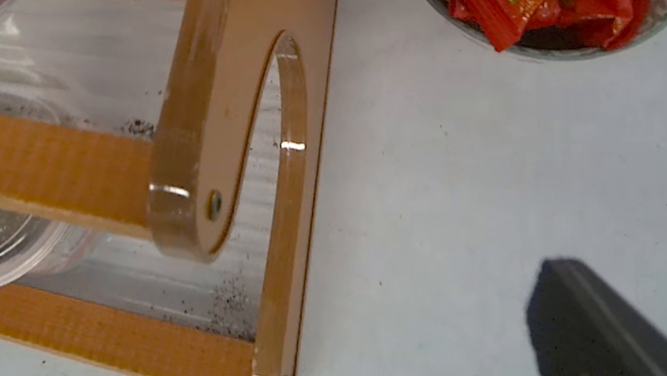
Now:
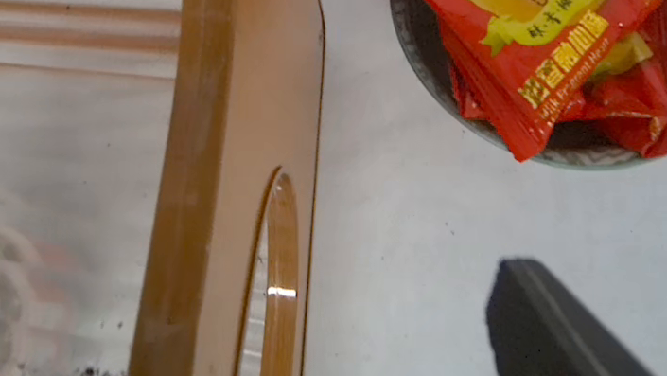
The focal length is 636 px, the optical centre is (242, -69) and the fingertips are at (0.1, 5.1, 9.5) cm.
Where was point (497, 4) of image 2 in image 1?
out of view
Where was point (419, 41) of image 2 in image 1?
out of view
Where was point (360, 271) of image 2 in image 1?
[364, 162]
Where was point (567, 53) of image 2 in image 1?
out of view
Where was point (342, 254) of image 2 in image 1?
[349, 147]
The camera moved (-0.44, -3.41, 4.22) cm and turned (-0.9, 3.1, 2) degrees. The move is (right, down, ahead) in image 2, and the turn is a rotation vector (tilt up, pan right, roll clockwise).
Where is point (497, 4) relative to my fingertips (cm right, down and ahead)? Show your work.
Same point in image 1: out of view, so can't triangulate
Depth by eye ≈ 22.3 cm
Right of the camera ≈ 9.0 cm
Down from the camera ≈ 2.4 cm
From the fingertips = (right, down, depth) - fingertips = (9.0, 2.4, 22.3) - (0.1, 5.1, 9.5) = (8.9, -2.7, 12.8) cm
Would the fingertips close on that exact spot? no
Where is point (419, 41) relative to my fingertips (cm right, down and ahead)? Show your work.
Same point in image 1: out of view, so can't triangulate
Depth by eye ≈ 23.9 cm
Right of the camera ≈ 6.7 cm
Down from the camera ≈ 3.8 cm
From the fingertips = (right, down, depth) - fingertips = (6.7, 3.8, 23.9) - (0.1, 5.1, 9.5) = (6.6, -1.3, 14.4) cm
Would the fingertips close on that exact spot? no
